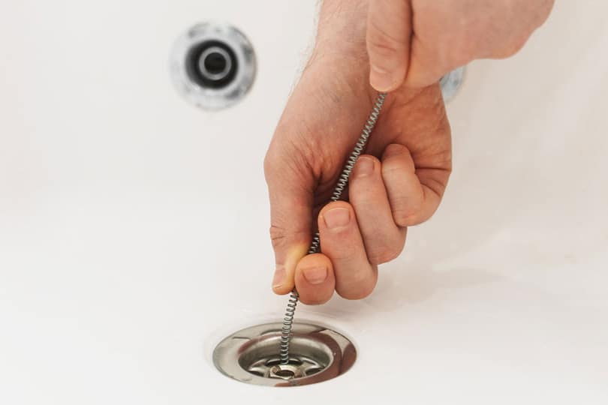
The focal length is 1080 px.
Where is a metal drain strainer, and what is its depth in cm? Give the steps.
Pixel: (266, 360)
Edge pixels: (213, 357), (356, 354)
Apparent span = √((356 - 213)² + (357 - 354)²) = 143 px
Actual span ≈ 7.0 cm
Distance = focal length · actual span / apparent span = 1080 · 7.0 / 143 = 52.9 cm
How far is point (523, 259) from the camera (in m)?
0.61
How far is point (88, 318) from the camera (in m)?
0.53
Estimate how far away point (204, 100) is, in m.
0.67
